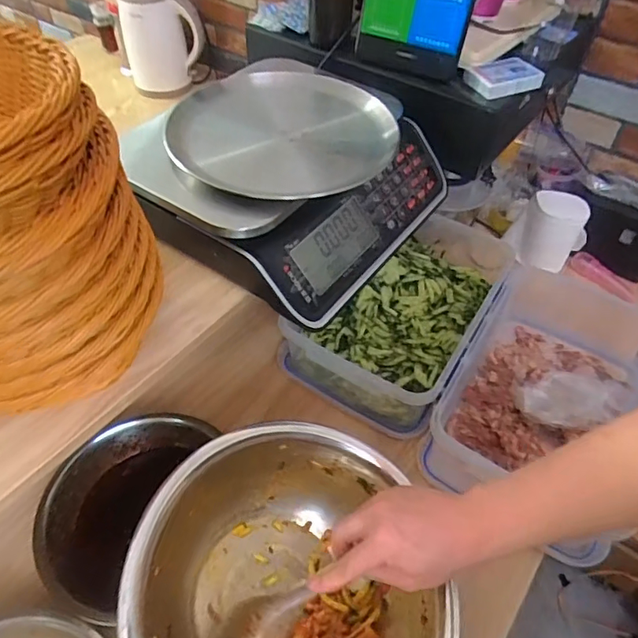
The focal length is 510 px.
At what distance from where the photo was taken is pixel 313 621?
1.625ft

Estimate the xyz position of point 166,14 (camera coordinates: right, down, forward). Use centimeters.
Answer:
(-34.0, -67.9, 113.0)

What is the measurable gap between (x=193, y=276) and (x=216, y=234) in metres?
0.090

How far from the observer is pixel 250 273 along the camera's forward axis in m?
0.502

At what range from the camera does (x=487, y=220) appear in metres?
1.002

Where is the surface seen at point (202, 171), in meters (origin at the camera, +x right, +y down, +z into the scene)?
(-0.117, -0.149, 0.510)

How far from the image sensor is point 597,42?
811mm

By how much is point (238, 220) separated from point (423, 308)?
0.381 meters

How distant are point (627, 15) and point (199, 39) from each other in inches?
34.51

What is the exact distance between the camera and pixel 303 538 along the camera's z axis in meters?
0.554

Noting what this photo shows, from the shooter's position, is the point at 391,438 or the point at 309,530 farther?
the point at 391,438

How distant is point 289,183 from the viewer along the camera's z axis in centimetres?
52.1

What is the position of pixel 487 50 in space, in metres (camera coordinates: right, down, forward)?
(0.221, -0.351, 0.663)

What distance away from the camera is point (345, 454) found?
519 mm

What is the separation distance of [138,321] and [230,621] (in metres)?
0.264

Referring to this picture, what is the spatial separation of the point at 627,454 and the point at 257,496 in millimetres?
353

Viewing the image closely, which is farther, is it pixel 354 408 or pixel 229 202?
pixel 354 408

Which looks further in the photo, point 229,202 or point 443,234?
point 443,234

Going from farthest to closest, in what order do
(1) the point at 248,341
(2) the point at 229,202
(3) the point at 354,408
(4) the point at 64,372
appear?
(1) the point at 248,341
(3) the point at 354,408
(2) the point at 229,202
(4) the point at 64,372

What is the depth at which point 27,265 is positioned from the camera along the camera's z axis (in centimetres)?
29.1

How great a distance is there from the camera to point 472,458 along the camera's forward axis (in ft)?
1.931

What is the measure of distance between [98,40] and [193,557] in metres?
1.394

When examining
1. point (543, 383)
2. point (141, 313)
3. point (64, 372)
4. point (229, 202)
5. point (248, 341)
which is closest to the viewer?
point (64, 372)
